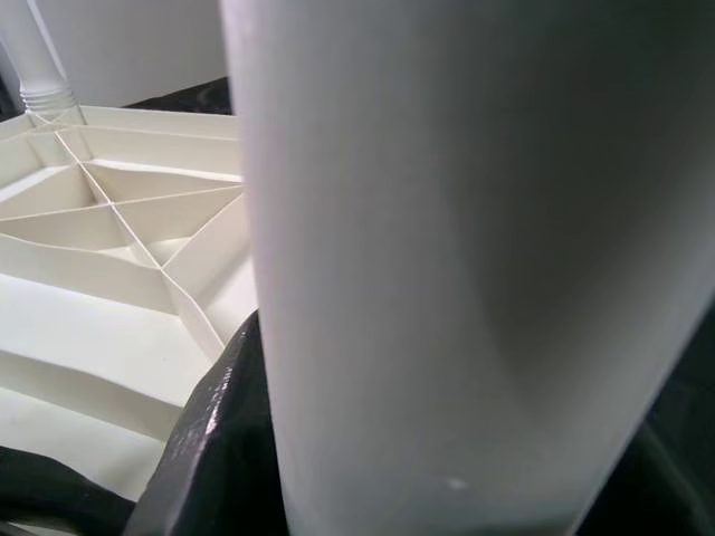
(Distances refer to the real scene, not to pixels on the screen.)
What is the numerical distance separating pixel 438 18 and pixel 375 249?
22 mm

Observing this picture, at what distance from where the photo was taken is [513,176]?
43 millimetres

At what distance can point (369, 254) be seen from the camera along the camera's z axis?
0.048 m

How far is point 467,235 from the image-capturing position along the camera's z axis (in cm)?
4.6

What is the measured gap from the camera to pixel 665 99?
0.140 ft

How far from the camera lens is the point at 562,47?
39 millimetres

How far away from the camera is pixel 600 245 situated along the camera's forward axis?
47mm

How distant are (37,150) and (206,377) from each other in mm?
421

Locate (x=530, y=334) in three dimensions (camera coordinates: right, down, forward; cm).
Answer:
(1.9, 0.8, 5.0)

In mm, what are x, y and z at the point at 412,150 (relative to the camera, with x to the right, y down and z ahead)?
(5, -11, 43)

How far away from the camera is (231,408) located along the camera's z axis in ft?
0.199

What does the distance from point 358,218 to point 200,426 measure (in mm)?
36

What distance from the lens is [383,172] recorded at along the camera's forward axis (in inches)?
1.76

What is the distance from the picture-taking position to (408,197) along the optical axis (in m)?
0.045

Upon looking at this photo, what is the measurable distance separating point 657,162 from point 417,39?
0.027 metres

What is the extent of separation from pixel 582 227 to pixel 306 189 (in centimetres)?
2.9

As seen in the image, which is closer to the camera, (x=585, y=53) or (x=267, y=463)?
(x=585, y=53)

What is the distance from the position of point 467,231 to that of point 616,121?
1.7 cm

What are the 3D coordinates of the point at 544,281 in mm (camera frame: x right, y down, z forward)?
(20, 2, 48)
